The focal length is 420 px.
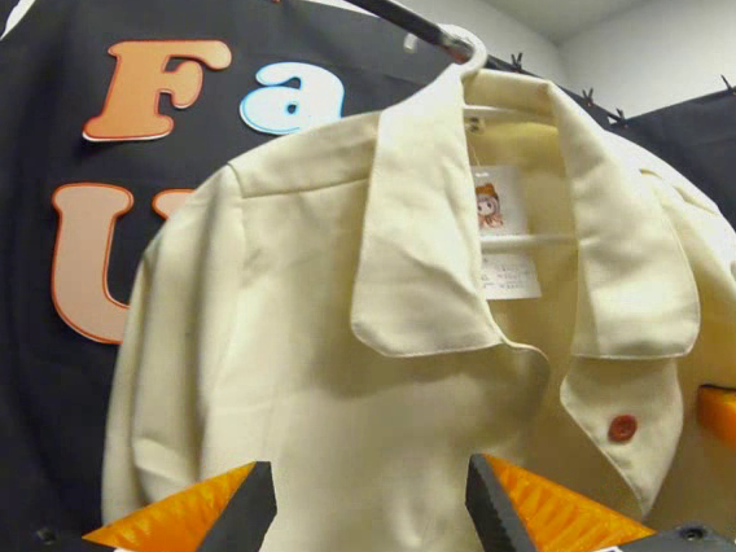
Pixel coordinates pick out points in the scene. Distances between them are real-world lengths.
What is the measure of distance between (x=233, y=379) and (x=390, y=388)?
81 millimetres

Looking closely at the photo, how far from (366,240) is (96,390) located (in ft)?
1.95

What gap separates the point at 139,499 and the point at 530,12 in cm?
290.1

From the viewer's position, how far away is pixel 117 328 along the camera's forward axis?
1.836 feet

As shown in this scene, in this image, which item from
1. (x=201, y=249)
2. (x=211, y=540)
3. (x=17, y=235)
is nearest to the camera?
(x=211, y=540)

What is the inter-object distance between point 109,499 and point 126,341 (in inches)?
4.80

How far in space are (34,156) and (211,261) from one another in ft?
2.27

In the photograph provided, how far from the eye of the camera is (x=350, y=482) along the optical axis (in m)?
0.19

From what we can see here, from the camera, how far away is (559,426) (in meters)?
0.20

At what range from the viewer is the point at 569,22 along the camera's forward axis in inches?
77.57

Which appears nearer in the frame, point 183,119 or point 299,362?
point 299,362

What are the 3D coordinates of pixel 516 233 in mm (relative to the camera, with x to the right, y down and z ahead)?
(84, -27, 222)

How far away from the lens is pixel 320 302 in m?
0.22

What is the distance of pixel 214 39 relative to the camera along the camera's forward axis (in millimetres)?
744

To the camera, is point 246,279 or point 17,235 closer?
point 246,279

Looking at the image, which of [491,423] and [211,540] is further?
[491,423]

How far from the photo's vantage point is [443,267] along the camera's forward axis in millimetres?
187

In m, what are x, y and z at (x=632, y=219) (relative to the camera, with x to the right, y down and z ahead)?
(0.130, -0.032, 0.173)

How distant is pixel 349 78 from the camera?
85.3cm

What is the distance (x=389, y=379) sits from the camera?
0.21 meters

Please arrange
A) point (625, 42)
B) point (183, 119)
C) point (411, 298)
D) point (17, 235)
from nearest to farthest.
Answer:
point (411, 298), point (17, 235), point (183, 119), point (625, 42)

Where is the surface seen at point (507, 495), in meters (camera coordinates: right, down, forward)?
(0.043, 0.077, 0.106)

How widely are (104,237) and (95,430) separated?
1.174ft
